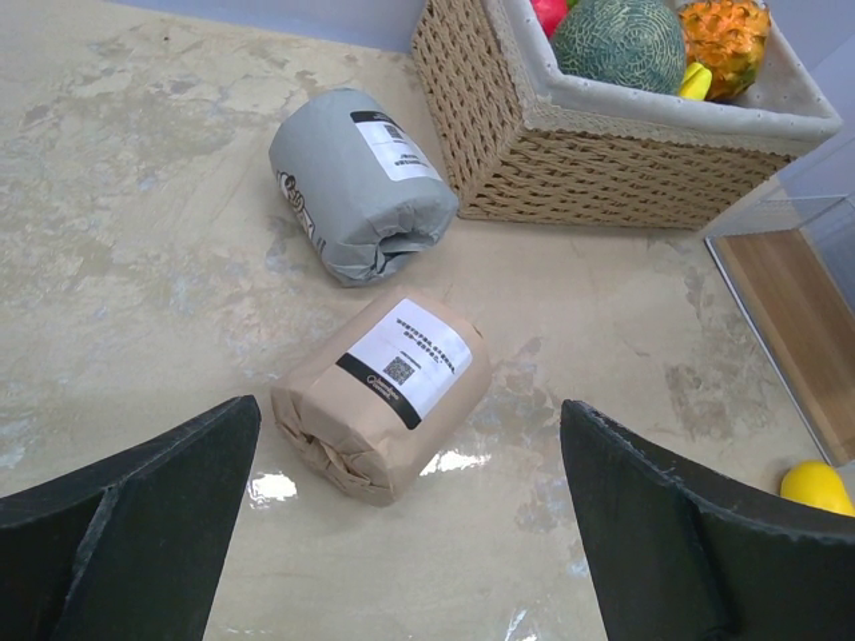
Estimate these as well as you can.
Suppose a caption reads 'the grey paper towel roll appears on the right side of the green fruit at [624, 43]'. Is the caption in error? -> Yes
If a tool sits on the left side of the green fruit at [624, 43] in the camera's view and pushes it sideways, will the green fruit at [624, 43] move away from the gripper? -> Yes
